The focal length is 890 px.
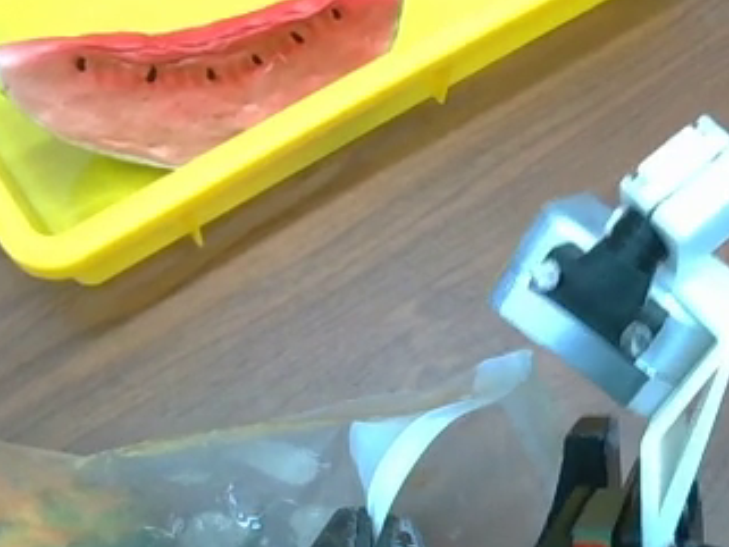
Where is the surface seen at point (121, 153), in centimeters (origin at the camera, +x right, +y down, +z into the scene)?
(-9.4, -4.6, 35.8)

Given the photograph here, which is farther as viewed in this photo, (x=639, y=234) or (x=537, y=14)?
(x=537, y=14)

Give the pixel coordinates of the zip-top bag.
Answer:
[219,495]

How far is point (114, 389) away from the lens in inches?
14.06

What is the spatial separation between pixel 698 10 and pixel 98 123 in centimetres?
29.2

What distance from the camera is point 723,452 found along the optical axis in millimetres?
365

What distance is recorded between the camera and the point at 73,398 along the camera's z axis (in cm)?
35.5

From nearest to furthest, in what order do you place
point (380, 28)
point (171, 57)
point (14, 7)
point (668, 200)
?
1. point (668, 200)
2. point (171, 57)
3. point (380, 28)
4. point (14, 7)

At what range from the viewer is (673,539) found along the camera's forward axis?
15.6 cm

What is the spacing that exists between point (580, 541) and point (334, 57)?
0.255 metres

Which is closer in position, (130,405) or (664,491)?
(664,491)

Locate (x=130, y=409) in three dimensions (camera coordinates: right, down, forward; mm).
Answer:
(-93, 55, 355)

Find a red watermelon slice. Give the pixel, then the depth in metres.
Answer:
[203,60], 0.344 metres

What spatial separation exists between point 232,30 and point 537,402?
18.8cm

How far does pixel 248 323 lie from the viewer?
37.1cm

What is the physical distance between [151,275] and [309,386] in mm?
81

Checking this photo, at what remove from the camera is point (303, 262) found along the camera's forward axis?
383 millimetres

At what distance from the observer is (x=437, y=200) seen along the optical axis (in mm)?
398

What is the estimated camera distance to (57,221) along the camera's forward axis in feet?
1.239
